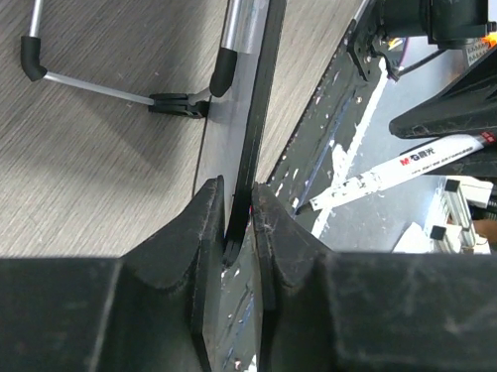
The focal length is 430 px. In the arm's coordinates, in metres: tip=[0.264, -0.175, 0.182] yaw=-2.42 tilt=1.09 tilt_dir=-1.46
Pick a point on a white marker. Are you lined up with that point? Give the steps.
White marker: at (450, 148)
Going straight down, the gripper lands at: (34, 153)
Error right in the image ~ 0.078 m
Error up in the image ~ 0.011 m
Image right, in the arm's axes = (cos(yaw), sin(yaw)) = (cos(-2.42), sin(-2.42)) = (-0.751, -0.661)
Image up, in the arm's axes = (-sin(yaw), cos(yaw)) = (0.661, -0.751)
Move = error right * image right + error up * image up = 0.078 * (-0.751, -0.661) + 0.011 * (0.661, -0.751) = (-0.051, -0.060) m
Goal = tip + move = (0.264, -0.175) + (-0.051, -0.060) = (0.213, -0.235) m
Length of the move = sqrt((-0.051)**2 + (-0.060)**2) = 0.079 m
Lined up (within 0.02 m)? 0.079 >= 0.02, so no
